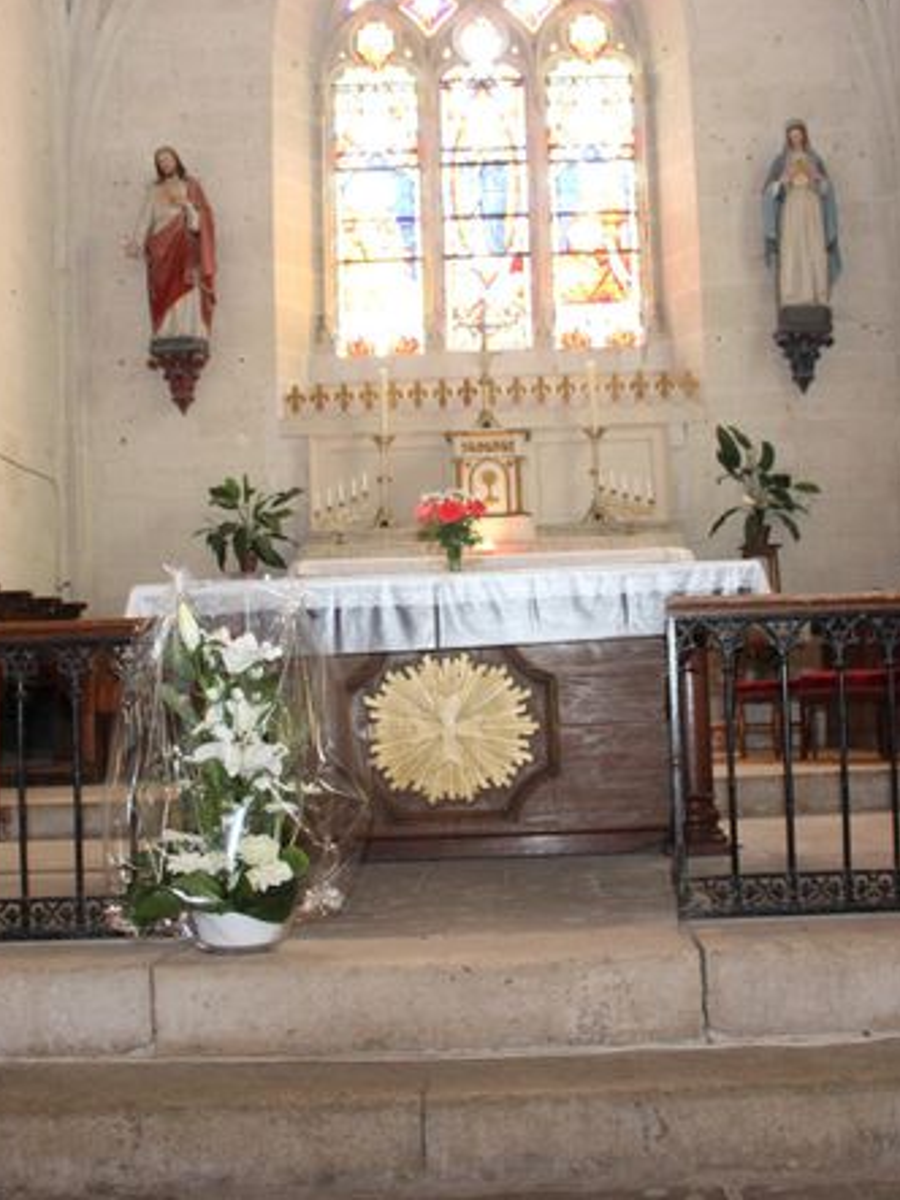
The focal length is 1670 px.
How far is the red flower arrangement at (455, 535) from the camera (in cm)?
686.7
